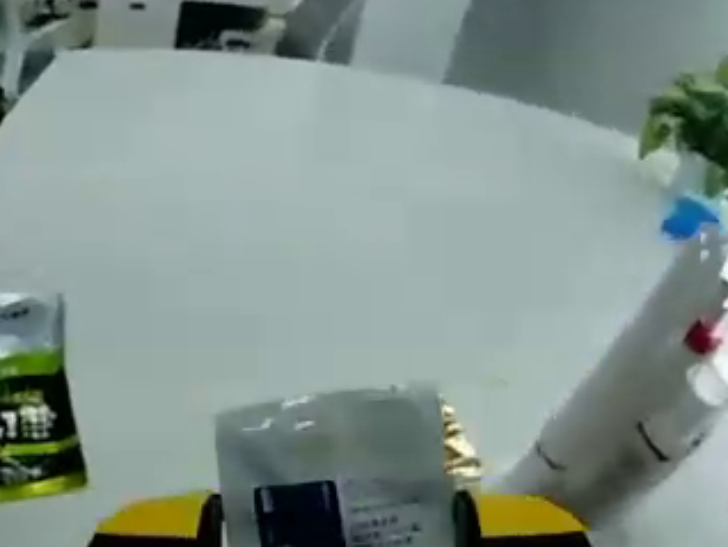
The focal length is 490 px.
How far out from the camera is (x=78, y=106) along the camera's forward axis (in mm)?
570

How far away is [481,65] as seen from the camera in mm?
3419

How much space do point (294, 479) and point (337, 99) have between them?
0.80 m

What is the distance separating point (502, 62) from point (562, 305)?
3.33 meters

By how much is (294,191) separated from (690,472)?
461 mm

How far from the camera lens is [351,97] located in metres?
0.88

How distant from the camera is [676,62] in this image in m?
2.12

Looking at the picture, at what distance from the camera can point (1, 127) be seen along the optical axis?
0.48 m

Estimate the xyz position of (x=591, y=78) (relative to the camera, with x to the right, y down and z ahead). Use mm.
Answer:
(1443, -1218, 2649)

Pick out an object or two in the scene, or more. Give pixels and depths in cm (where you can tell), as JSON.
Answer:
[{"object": "clear sachet", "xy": [339, 493]}, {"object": "white counter", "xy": [266, 232], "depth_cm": 42.2}]

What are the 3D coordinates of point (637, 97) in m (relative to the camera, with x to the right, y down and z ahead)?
(1.609, -1.025, 2.389)

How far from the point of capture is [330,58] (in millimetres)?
2783

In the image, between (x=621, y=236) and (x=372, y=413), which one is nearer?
(x=372, y=413)

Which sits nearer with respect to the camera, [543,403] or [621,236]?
[543,403]

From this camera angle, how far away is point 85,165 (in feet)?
1.44

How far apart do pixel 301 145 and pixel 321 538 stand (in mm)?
553

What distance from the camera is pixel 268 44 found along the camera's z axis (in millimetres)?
2375
